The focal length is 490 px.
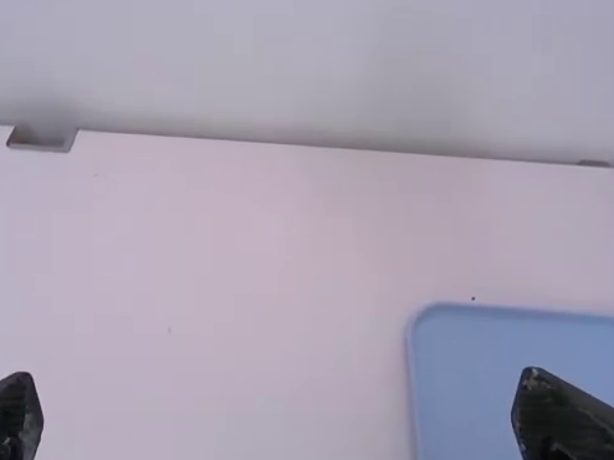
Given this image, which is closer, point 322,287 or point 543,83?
point 322,287

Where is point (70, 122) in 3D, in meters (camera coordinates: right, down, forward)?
(-0.254, -0.115, 0.503)

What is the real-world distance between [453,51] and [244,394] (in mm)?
338

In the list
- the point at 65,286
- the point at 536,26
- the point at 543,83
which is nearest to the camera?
the point at 65,286

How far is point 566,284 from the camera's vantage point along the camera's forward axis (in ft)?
1.433

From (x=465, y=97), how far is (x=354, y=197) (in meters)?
0.144

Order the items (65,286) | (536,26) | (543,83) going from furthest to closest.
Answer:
(543,83) → (536,26) → (65,286)

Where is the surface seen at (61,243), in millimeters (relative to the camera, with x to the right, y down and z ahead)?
(-211, 11, 406)

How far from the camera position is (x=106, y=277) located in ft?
1.288

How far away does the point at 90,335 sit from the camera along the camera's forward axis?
1.195 feet

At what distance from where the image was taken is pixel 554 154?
53.9 cm

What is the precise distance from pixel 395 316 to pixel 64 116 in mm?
391

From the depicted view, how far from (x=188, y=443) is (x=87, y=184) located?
0.829ft

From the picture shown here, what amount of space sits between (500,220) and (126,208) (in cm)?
34.8

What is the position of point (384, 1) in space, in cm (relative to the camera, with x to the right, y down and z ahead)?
(6.3, -18.6, 39.7)

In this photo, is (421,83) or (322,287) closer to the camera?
(322,287)

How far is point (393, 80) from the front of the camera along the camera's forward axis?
460mm

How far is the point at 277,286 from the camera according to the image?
0.406 meters

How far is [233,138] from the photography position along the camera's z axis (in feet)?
1.711

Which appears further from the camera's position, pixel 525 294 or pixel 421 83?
pixel 421 83

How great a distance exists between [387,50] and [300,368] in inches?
11.13

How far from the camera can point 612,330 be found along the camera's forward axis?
0.413 m

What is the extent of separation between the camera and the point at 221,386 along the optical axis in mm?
355
